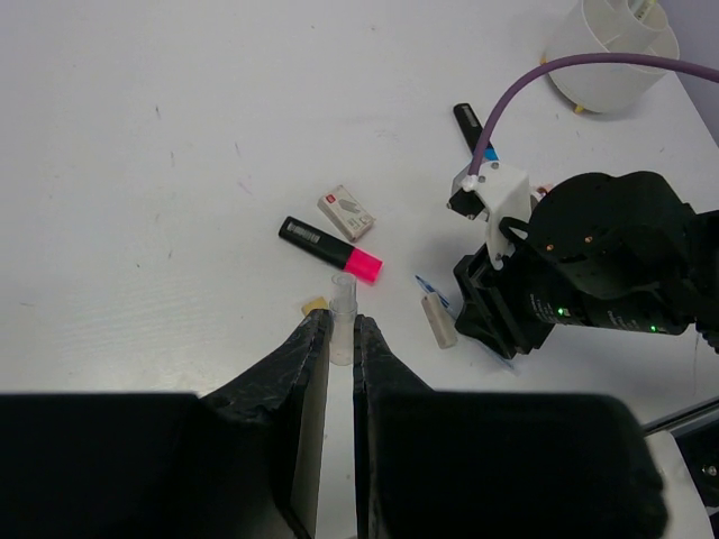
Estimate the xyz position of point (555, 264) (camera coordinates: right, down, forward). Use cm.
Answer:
(11.2, -0.5, 25.2)

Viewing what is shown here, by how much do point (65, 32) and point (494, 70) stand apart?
0.513 metres

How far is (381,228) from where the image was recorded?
18.41 inches

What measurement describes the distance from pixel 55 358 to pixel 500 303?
355 millimetres

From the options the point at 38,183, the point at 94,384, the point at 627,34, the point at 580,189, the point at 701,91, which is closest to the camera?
the point at 580,189

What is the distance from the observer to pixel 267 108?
48.1 centimetres

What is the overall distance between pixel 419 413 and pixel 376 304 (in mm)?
404

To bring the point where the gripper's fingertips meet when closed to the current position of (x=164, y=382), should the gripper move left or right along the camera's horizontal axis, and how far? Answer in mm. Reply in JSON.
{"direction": "left", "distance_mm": 155}

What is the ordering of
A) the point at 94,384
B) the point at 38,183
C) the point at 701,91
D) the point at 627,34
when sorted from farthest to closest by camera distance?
the point at 701,91, the point at 627,34, the point at 38,183, the point at 94,384

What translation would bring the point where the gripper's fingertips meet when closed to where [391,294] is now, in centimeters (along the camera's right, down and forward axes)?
(3.8, 0.5, 29.5)

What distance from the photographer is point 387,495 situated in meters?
0.030

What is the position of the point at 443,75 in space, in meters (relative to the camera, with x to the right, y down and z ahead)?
(0.109, -0.258, 0.571)

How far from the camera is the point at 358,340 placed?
0.385 ft

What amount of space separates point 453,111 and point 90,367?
48.1cm

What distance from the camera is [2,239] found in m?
0.366

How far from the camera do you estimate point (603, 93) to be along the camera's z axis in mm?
574

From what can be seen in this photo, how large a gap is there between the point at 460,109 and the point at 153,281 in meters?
0.403

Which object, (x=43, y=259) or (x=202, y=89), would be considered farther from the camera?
(x=202, y=89)

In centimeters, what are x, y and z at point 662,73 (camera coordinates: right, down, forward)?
(38.1, -25.2, 54.9)

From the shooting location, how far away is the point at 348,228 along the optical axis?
0.441 metres

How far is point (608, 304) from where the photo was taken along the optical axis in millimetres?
284

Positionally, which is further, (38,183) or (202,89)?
(202,89)

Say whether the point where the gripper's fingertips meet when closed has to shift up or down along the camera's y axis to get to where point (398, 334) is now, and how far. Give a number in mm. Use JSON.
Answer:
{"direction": "down", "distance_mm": 42}

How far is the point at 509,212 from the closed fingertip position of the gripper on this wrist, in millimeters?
215

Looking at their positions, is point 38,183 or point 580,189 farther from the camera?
point 38,183

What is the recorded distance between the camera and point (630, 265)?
0.794ft

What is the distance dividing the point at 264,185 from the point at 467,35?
1.265ft
